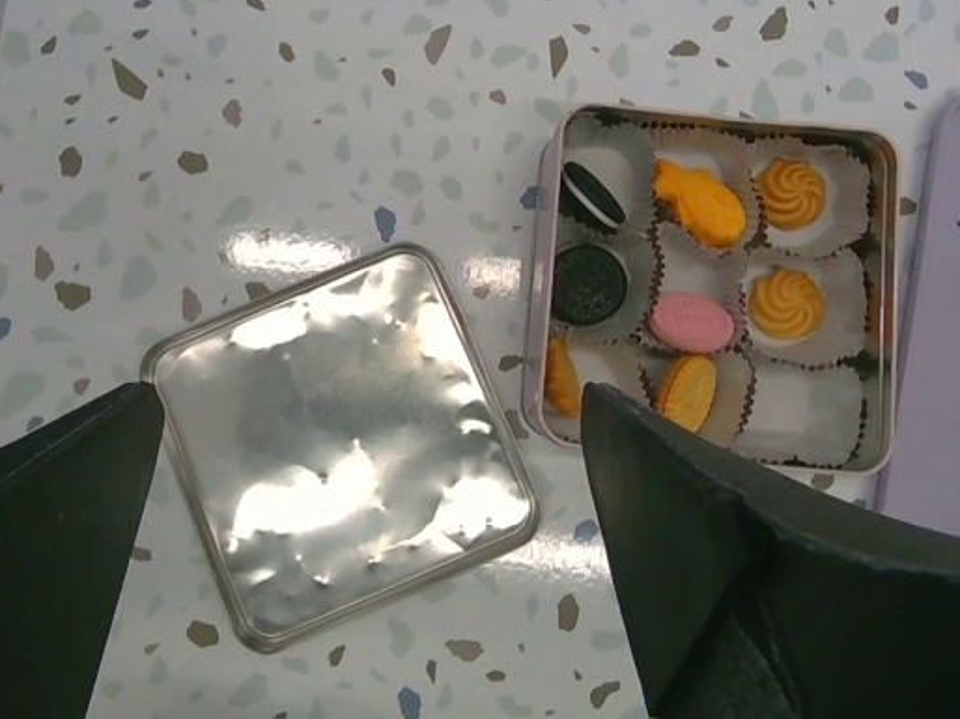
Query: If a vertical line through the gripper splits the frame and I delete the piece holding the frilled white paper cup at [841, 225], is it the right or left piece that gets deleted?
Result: right
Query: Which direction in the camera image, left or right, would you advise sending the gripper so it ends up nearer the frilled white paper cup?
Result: right
